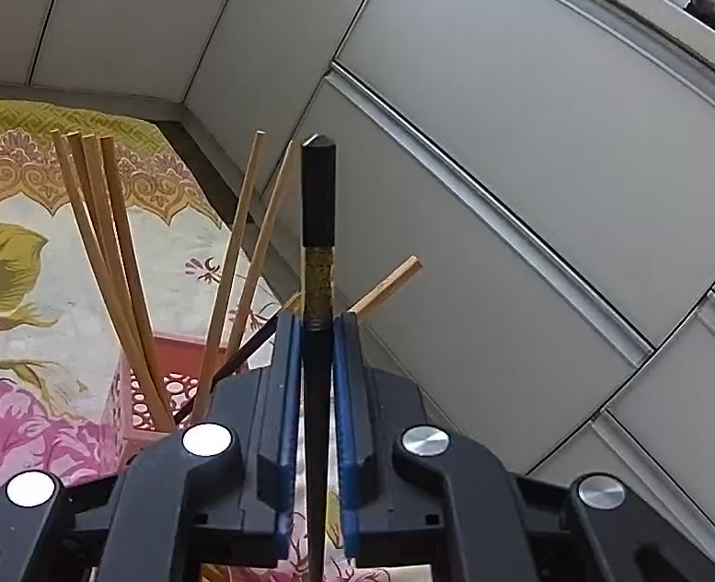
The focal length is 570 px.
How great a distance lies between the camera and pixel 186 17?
1.123 metres

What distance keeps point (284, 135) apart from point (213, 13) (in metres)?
0.382

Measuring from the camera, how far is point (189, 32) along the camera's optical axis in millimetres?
1161

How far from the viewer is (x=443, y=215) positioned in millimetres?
872

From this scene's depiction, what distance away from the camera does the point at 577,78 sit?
0.699m

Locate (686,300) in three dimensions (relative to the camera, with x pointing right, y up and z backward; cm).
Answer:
(42.3, -2.9, -64.8)

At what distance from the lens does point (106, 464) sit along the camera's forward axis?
32.0cm

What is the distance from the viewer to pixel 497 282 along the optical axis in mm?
826

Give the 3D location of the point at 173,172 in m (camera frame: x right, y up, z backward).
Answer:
(-0.212, 0.133, -0.621)

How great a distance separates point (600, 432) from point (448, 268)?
34.5 cm

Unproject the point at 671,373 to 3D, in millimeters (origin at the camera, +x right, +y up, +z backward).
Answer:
(415, -125, -670)

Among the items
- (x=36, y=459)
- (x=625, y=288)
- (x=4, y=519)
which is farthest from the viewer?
(x=625, y=288)

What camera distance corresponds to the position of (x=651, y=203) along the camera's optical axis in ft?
2.173

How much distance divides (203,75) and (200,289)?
2.984 feet

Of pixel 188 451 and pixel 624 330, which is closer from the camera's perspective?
pixel 188 451

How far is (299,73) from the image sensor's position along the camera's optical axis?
1.032 metres

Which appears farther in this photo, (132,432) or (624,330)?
(624,330)

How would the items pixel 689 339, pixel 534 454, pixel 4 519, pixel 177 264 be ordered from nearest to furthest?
pixel 4 519, pixel 177 264, pixel 689 339, pixel 534 454

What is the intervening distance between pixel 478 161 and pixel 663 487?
21.89 inches

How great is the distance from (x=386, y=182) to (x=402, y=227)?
0.081 meters

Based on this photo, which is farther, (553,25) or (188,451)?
(553,25)

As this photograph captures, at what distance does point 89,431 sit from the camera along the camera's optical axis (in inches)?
13.75

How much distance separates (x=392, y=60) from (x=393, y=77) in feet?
0.100
